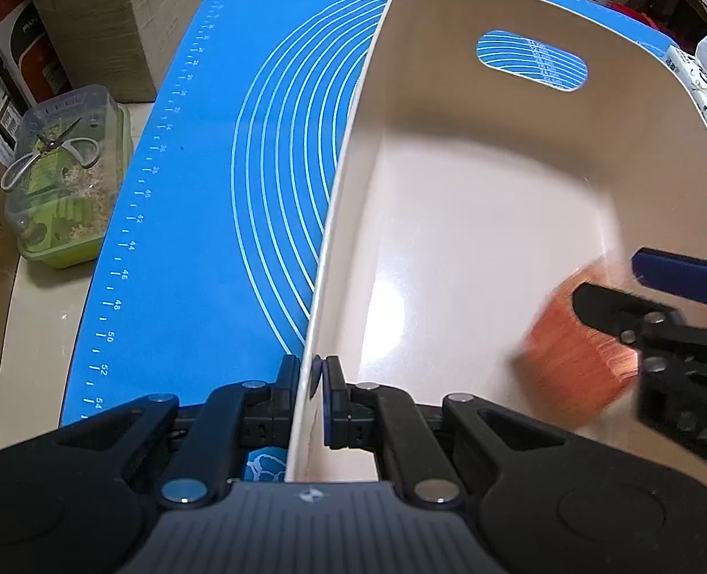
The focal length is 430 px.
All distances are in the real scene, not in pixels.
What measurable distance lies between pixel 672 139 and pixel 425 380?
224 millimetres

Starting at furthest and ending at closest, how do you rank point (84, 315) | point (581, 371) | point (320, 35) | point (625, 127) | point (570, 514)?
point (320, 35)
point (625, 127)
point (84, 315)
point (581, 371)
point (570, 514)

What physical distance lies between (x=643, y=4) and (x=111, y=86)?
150.7cm

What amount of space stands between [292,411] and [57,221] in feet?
2.441

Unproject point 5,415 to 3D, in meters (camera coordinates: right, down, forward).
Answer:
(-0.622, 0.249, 0.565)

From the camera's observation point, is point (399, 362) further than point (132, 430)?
Yes

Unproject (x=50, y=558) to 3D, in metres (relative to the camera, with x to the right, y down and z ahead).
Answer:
(-0.037, 0.036, 0.037)

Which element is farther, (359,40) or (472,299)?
(359,40)

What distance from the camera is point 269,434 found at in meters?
0.098

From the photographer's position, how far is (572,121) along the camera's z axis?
10.63 inches

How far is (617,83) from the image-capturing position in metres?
0.230

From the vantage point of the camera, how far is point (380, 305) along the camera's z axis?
9.52 inches

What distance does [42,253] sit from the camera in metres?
0.611

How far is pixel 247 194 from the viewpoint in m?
0.266

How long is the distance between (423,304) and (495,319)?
46mm

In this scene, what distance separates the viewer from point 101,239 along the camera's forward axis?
0.671 m

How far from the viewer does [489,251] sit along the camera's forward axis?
265mm
